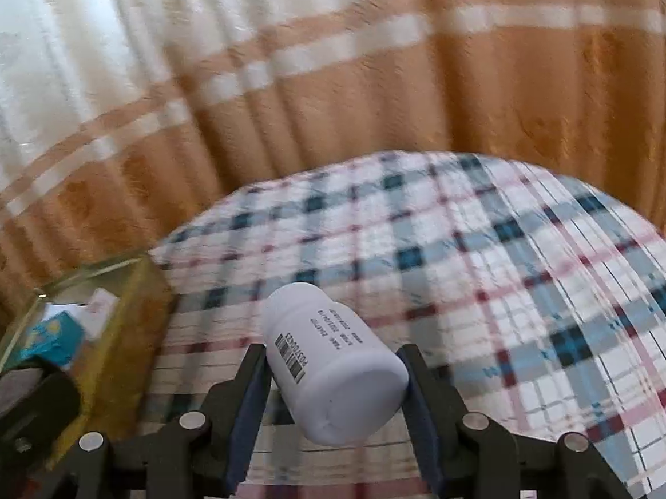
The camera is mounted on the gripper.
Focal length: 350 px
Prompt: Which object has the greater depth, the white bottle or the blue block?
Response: the blue block

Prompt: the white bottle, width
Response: 1.3 in

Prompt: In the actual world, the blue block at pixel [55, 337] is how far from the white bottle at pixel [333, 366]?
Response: 11.5 in

